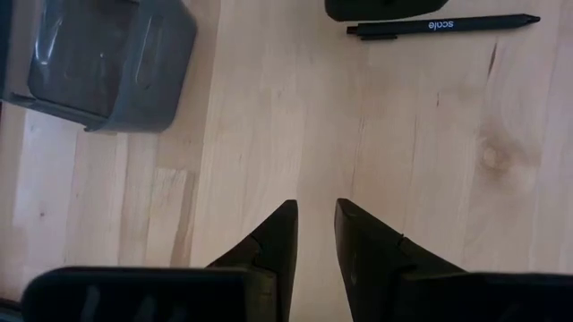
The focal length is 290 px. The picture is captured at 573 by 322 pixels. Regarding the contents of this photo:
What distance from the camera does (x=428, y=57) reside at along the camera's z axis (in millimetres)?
236

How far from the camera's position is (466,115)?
23.1 cm

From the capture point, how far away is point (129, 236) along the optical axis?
0.284 meters

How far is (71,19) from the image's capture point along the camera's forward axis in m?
0.295

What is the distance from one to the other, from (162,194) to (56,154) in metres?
0.128

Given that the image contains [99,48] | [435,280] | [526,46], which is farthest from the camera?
[99,48]

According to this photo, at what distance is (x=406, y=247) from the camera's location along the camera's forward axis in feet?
0.223

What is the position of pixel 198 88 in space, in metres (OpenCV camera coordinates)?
(-0.085, -0.070, 0.272)

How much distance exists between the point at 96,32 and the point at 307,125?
23.7 cm

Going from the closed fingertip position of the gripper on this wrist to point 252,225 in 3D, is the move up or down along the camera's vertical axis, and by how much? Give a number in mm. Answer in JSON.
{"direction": "down", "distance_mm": 37}

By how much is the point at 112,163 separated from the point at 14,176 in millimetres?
120

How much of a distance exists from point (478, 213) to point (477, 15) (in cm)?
15.8

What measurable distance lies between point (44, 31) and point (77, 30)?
0.039 metres

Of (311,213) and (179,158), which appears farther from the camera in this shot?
(179,158)

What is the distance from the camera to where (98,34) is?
0.290m

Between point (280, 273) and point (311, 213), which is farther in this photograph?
point (311, 213)

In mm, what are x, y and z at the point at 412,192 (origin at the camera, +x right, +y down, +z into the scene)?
(102, 24, 238)

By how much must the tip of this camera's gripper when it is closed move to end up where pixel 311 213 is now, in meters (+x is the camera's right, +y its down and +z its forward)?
(0.009, 0.024, 0.143)

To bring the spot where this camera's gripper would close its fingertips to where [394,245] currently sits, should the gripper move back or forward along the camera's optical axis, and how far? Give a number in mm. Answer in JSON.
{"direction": "back", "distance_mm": 41}

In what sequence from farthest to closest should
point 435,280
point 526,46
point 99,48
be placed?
point 99,48 > point 526,46 > point 435,280

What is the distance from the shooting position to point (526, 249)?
0.726ft

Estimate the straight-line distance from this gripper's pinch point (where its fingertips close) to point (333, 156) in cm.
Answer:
14.5

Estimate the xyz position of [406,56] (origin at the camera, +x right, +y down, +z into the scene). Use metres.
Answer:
(0.098, -0.089, 0.239)

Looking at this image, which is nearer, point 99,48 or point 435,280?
point 435,280

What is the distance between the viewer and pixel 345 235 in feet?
0.285

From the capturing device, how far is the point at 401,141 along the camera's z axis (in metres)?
0.240

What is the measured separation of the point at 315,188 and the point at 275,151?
48 mm
